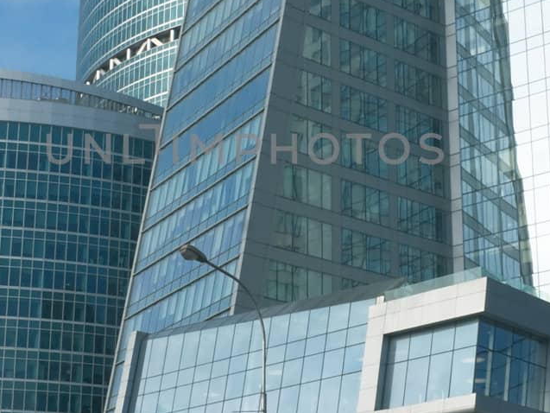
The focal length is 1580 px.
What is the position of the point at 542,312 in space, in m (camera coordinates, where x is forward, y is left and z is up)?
(75.22, -12.64, -4.98)

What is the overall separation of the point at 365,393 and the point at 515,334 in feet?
24.4

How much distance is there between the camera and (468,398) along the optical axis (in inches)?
2749

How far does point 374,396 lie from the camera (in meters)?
73.4

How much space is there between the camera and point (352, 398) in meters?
75.6

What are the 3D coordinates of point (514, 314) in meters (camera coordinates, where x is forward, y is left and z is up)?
(73.44, -11.03, -4.95)

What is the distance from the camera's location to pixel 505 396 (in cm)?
7206

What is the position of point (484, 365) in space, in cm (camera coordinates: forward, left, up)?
(7142, -940, -713)

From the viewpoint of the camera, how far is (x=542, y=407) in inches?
2934

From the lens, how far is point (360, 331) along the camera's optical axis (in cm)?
7753

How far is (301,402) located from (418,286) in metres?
8.60

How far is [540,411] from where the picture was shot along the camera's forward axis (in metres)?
73.6

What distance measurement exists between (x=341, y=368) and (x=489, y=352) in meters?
8.47

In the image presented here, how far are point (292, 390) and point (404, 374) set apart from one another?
7.70 metres

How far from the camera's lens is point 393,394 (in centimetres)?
7346

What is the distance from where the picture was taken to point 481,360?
71348 millimetres
